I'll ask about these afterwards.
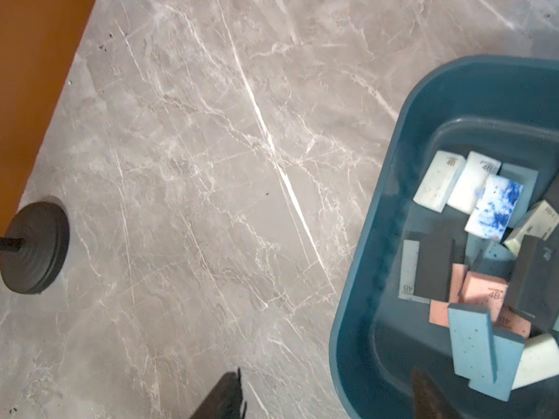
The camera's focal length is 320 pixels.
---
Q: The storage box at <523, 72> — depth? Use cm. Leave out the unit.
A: 21.2
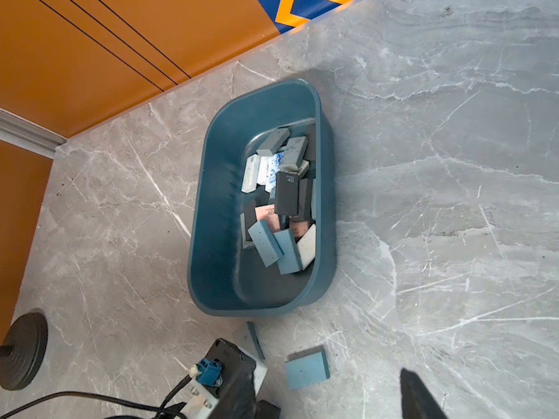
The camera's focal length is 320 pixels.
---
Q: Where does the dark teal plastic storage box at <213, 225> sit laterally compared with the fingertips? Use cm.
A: left: 14.1
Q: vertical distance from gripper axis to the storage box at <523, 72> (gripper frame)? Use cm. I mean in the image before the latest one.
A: up: 6.8
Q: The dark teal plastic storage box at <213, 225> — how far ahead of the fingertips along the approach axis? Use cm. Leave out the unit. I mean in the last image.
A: 27.6
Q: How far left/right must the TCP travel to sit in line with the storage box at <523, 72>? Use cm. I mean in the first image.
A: right: 12.8
